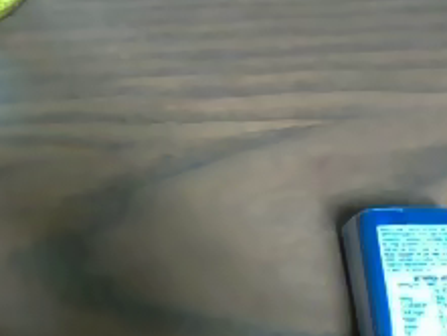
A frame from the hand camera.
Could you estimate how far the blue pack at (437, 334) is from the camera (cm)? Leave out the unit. 18.9
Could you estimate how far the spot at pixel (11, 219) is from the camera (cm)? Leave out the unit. 19.9
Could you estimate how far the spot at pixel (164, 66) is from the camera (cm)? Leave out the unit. 23.5
